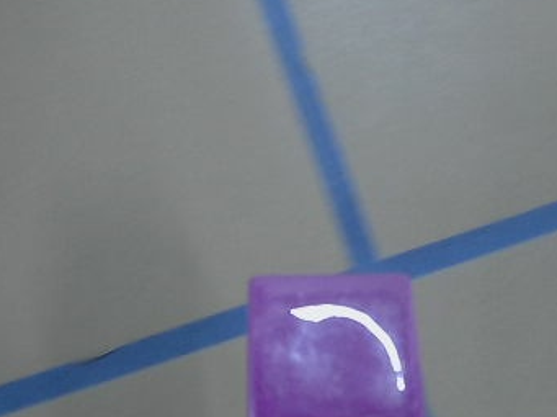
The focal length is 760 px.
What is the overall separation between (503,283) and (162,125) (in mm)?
133

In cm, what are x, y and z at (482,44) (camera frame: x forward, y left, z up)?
(28.6, -7.5, 6.0)

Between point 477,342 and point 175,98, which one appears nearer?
point 477,342

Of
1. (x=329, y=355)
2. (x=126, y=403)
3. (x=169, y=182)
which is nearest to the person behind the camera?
(x=329, y=355)

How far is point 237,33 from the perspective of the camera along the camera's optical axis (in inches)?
11.29

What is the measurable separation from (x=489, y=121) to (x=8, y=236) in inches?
6.89

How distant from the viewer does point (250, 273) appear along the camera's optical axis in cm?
26.2

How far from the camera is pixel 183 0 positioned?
11.43 inches

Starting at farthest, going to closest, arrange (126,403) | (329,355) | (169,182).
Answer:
(169,182), (126,403), (329,355)

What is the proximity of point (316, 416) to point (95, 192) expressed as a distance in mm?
161

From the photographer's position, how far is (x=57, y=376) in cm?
25.2

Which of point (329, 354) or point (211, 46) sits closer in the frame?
point (329, 354)

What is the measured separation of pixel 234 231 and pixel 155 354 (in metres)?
0.050

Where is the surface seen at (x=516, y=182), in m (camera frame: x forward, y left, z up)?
(0.271, -0.085, 0.009)

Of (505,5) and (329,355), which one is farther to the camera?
(505,5)

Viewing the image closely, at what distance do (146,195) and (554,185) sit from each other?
0.474ft

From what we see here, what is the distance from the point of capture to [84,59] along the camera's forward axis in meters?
0.284

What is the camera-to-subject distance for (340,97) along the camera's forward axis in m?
0.280

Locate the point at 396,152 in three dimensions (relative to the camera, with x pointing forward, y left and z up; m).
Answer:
(0.274, -0.042, 0.020)

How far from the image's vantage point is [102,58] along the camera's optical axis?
284 mm

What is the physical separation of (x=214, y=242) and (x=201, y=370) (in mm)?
44

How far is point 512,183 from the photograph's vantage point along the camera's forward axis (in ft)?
0.890

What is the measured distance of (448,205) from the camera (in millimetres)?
269
